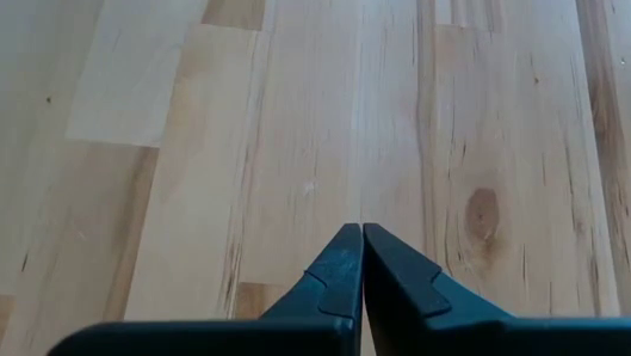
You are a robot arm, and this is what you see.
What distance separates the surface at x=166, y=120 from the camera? 18.5 cm.
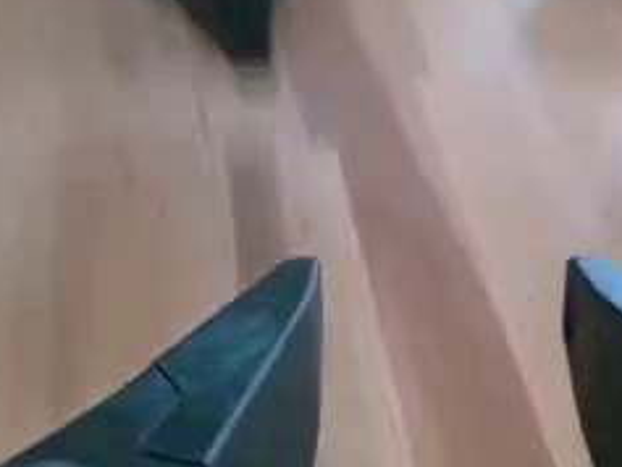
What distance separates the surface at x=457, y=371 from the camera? 27.5 cm.
